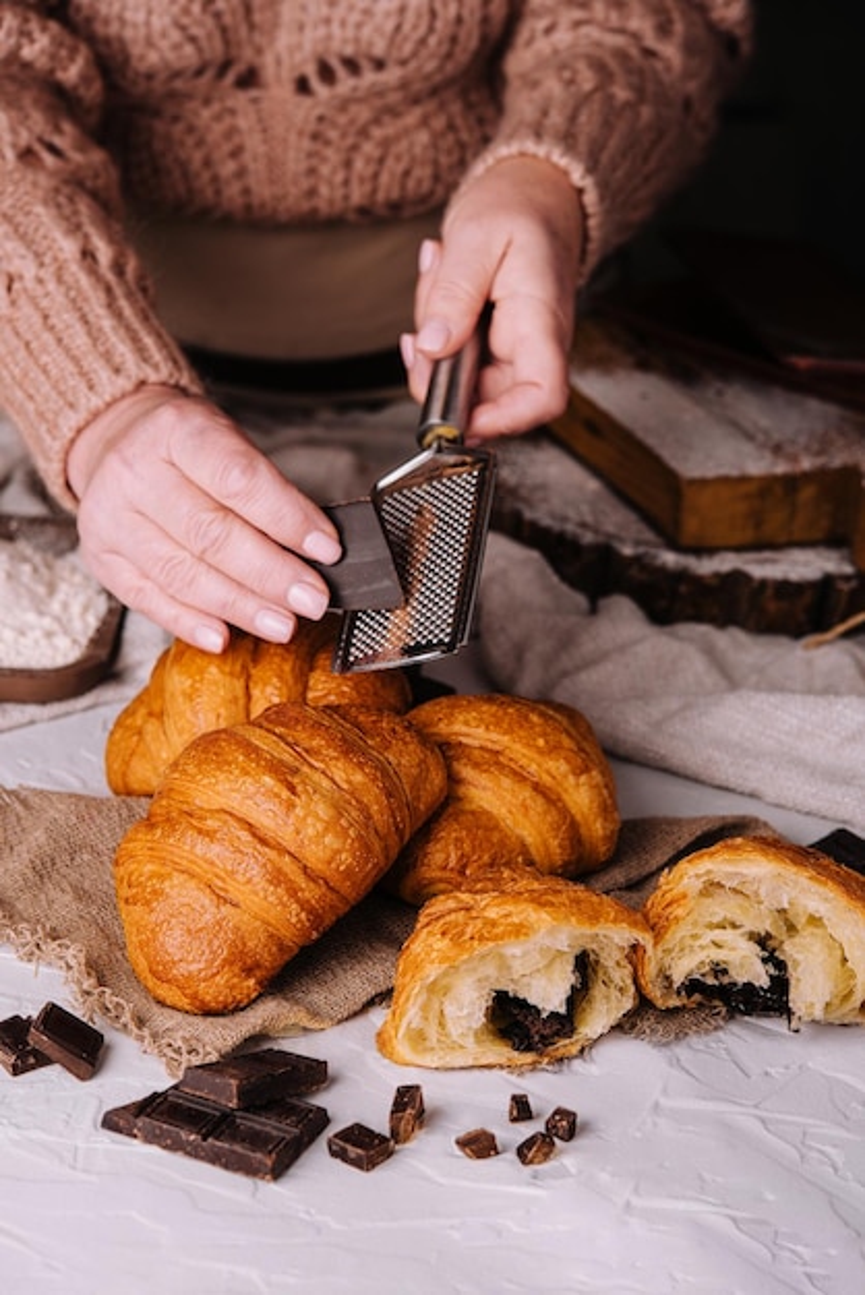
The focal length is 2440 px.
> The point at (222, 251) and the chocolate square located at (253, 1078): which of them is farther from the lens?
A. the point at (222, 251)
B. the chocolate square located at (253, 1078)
A. the point at (222, 251)
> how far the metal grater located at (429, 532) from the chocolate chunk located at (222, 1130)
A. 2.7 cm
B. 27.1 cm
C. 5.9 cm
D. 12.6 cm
B. 27.1 cm
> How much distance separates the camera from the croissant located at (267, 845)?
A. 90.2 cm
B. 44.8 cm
A. 90.2 cm
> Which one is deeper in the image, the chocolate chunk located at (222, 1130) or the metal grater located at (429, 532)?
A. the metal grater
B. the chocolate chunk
A. the metal grater
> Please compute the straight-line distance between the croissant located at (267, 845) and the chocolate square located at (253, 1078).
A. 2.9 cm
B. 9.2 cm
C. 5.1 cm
B. 9.2 cm
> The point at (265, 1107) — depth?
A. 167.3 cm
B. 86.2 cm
B. 86.2 cm
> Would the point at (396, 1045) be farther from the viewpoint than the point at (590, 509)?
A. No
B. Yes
A. No
